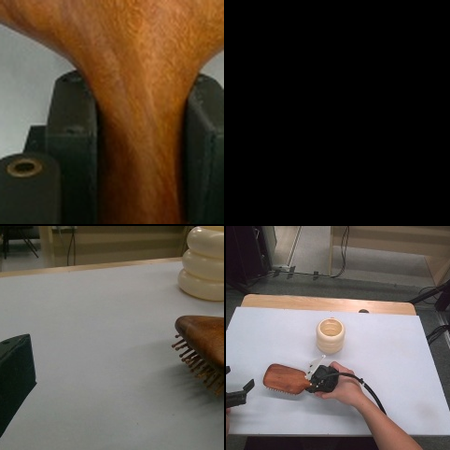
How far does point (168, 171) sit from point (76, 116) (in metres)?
0.023

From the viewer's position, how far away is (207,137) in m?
0.077

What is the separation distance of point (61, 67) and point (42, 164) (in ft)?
0.149

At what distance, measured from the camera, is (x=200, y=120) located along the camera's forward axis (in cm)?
8.2

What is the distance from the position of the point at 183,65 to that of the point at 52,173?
0.038m

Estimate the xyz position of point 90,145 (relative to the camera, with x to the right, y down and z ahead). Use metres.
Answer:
(-0.004, 0.006, 0.077)

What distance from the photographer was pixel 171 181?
0.088m

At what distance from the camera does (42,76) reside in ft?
0.375

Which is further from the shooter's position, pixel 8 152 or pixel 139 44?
pixel 8 152

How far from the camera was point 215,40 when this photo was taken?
9.4 cm

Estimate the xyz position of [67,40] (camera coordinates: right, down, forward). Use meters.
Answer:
(-0.010, -0.016, 0.092)

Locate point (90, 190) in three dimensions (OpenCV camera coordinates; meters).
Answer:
(-0.004, 0.015, 0.080)

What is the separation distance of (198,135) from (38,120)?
47 mm

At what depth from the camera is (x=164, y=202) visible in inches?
3.43

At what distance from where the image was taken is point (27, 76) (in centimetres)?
11.4

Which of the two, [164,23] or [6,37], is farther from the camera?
[6,37]

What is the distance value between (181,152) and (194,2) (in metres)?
0.033

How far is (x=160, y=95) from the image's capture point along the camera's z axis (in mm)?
89

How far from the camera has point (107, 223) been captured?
89mm

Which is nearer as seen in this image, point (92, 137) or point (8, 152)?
point (92, 137)
